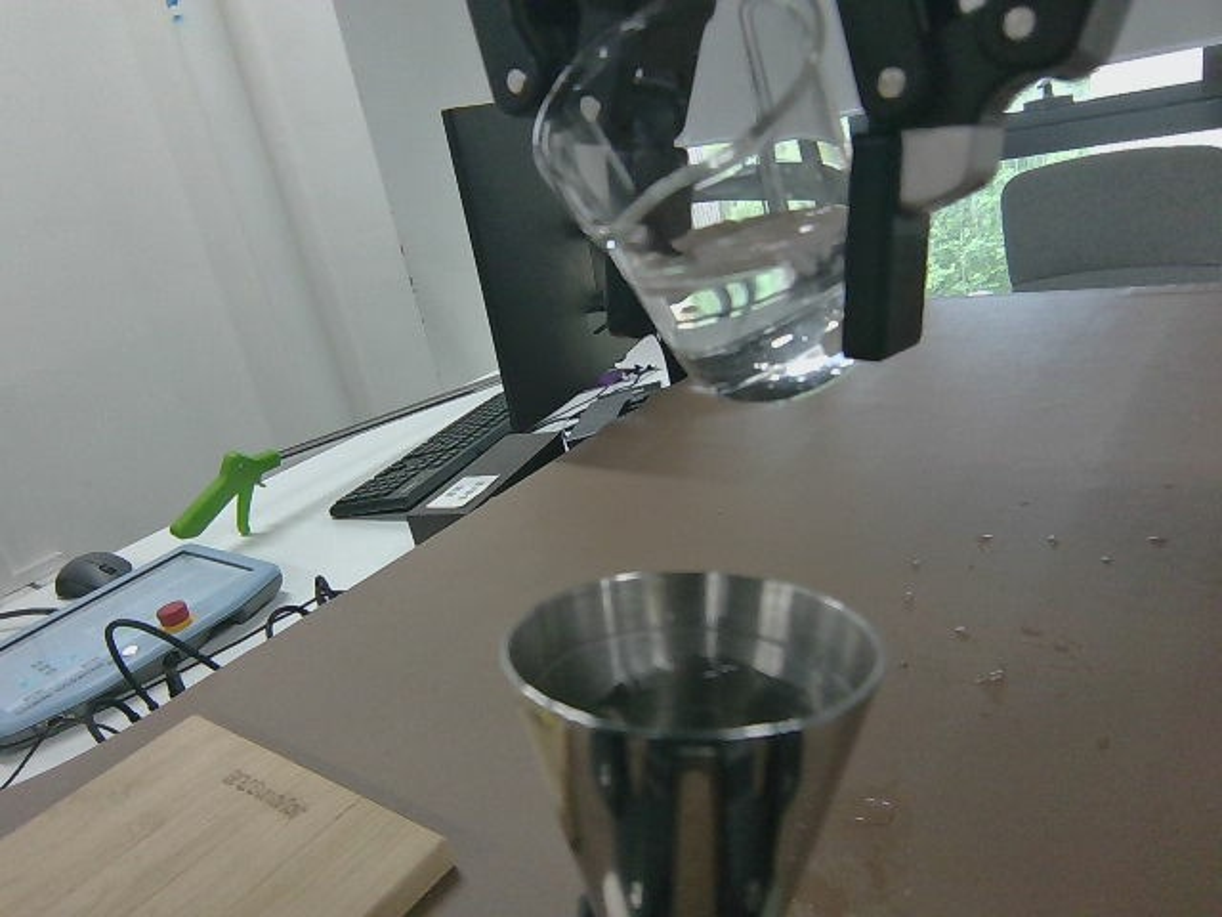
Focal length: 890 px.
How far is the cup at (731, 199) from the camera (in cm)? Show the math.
Actual size ≈ 5.4 cm
Edge pixels: (564, 199), (846, 199)
Apparent size = 846 − 564 = 282 px
Depth = focal length × actual size / apparent size = 890 × 5.4 / 282 = 17.0 cm
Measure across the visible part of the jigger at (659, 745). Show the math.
Actual size ≈ 3.8 cm
Edge pixels: (535, 745), (850, 745)
Apparent size = 850 − 535 = 315 px
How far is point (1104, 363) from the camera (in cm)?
84.3
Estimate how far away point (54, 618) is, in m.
0.98
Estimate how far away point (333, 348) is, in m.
2.59
